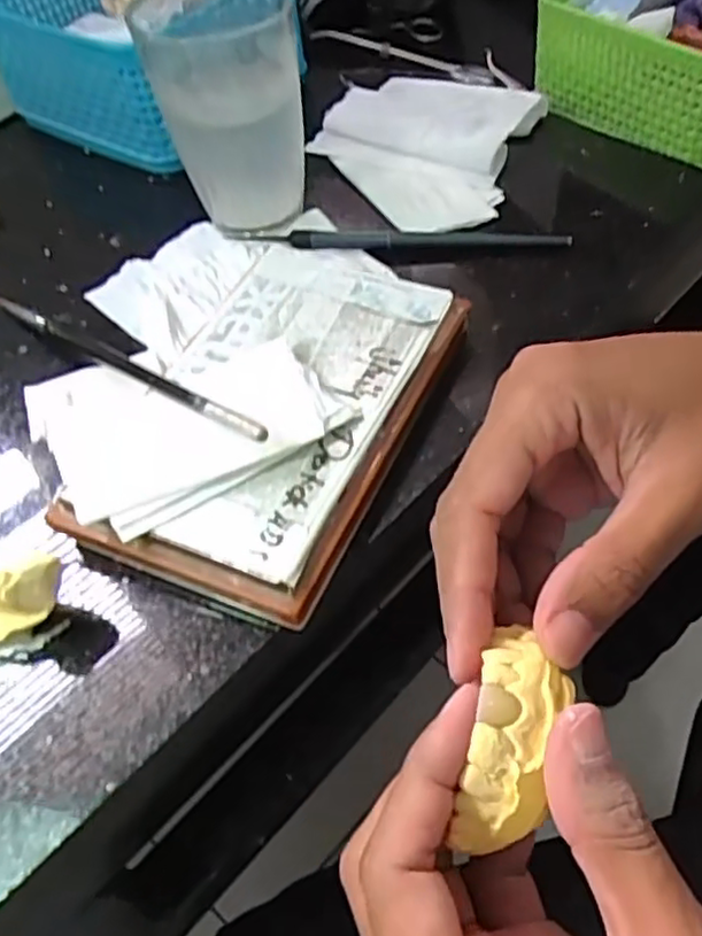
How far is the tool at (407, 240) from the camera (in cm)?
35.6
